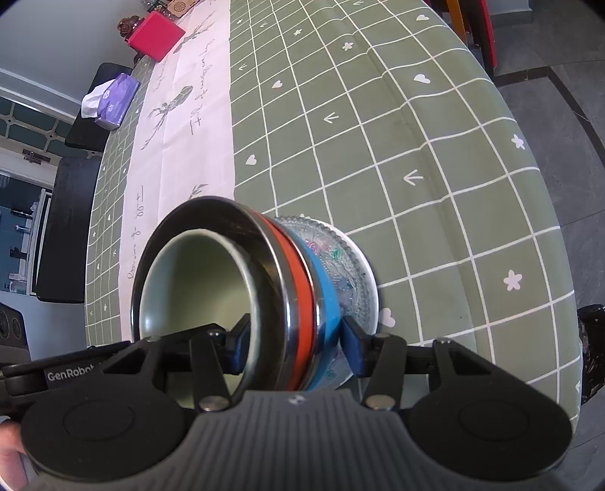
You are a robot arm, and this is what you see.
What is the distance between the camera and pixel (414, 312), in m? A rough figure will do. 0.18 meters
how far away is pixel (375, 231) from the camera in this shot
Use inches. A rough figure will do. 8 inches
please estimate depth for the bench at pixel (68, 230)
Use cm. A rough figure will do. 57 centimeters
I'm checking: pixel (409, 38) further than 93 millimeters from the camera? yes
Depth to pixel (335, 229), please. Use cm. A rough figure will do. 22 centimeters
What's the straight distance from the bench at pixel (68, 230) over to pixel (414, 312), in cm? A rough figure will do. 80 centimeters
